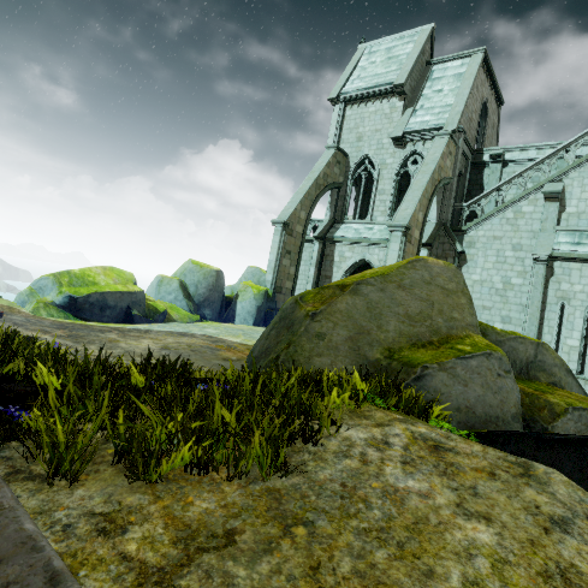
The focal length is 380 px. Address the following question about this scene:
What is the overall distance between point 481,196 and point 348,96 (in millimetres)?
11340

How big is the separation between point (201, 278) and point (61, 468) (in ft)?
51.5

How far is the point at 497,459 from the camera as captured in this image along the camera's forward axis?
124 inches

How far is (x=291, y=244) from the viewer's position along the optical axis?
71.4 ft

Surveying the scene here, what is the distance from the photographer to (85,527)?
2.14 meters

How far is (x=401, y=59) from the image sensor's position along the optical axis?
24.2 m

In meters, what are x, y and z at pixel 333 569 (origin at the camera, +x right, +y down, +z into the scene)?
(0.20, 1.38, 2.02)

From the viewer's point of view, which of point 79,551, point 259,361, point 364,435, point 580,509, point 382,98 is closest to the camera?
point 79,551

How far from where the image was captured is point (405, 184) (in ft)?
82.9

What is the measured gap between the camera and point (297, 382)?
4.17 meters

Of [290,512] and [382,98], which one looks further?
[382,98]

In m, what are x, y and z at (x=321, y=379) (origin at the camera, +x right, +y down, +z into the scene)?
(0.30, 0.90, 4.15)

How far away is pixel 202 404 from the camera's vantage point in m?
3.67

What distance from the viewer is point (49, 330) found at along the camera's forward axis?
8.57 m

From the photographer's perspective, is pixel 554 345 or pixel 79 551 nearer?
pixel 79 551

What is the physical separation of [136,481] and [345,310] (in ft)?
19.8

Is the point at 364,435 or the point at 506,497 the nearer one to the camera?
the point at 506,497

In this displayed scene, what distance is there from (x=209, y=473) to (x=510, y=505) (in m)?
2.02

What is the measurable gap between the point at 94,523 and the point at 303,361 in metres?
5.28

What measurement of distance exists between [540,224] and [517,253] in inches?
65.7

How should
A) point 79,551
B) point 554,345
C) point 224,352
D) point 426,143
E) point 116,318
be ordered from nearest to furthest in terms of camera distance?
1. point 79,551
2. point 224,352
3. point 116,318
4. point 554,345
5. point 426,143

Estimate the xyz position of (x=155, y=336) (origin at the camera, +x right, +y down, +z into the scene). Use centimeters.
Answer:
(-375, 111, 1053)

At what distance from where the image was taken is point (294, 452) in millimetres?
3083
